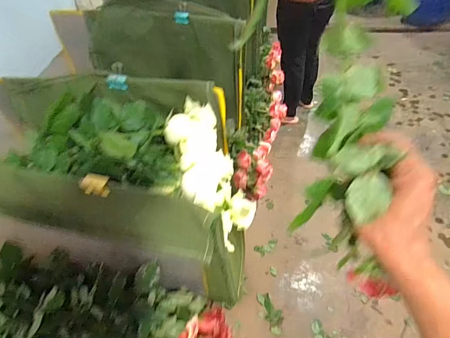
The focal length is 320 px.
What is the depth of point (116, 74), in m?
0.575
